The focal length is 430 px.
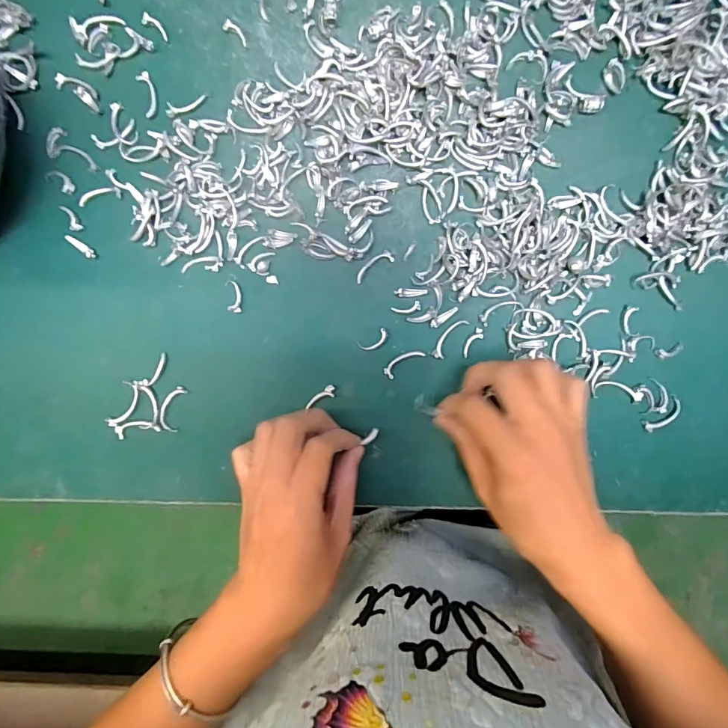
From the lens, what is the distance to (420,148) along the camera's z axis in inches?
11.46

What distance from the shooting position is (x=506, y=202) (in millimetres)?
291

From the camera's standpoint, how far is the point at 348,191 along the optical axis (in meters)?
0.29

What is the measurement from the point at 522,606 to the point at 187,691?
20.5 centimetres

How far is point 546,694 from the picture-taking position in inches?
7.46

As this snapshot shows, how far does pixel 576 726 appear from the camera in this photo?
175mm

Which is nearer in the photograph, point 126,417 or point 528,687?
point 528,687

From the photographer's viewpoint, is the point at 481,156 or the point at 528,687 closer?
the point at 528,687

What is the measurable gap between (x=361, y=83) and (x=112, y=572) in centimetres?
115.8

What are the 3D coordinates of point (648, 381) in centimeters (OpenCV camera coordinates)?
(19.7, 1.2, 29.9)

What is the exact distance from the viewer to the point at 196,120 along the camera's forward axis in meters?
0.29

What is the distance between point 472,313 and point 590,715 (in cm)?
21.5

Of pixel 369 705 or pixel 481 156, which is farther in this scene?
pixel 481 156

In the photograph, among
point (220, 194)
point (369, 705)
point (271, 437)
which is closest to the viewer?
point (369, 705)

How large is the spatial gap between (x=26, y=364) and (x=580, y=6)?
0.45 meters

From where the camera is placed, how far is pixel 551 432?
0.24 meters

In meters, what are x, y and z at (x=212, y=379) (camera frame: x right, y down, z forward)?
(-0.104, 0.011, 0.295)

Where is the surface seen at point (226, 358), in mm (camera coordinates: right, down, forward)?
(-95, -4, 295)

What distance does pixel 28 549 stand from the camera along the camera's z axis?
100.5cm

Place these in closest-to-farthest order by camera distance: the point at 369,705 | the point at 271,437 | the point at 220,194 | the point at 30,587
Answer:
the point at 369,705, the point at 271,437, the point at 220,194, the point at 30,587

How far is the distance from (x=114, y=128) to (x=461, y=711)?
382 mm

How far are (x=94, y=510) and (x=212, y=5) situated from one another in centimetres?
107.7

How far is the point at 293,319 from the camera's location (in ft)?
0.97
